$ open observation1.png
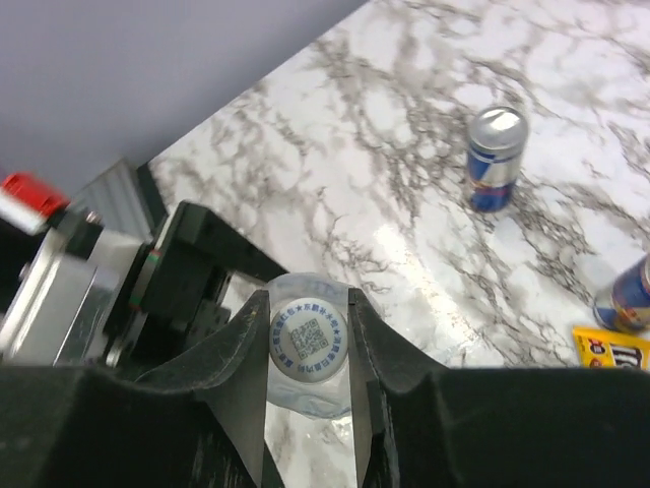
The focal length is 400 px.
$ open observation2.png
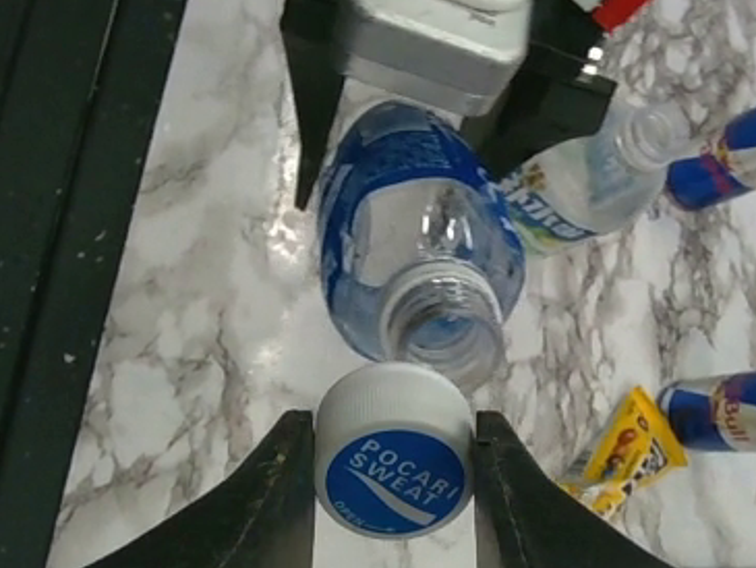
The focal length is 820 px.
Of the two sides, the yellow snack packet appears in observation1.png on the right.
